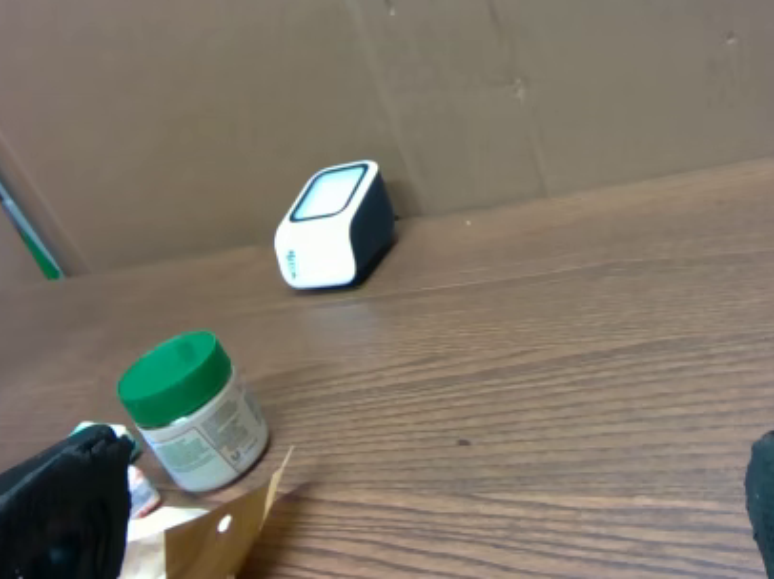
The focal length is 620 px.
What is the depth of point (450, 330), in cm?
47.7
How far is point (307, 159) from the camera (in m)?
0.731
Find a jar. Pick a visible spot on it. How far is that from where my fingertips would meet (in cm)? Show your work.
Where the fingertips would meet: pixel (452, 460), depth ≈ 9.5 cm
Jar: pixel (189, 404), depth ≈ 36.9 cm
Forward = object depth - fingertip depth = 36.9 - 9.5 = 27.4 cm
Right of the fingertips ≈ -15.8 cm
Down from the fingertips ≈ 6.8 cm
Straight-line distance = √(forward² + right² + down²) = √(27.4² + (-15.8)² + 6.8²) = 32.4 cm
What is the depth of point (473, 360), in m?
0.433
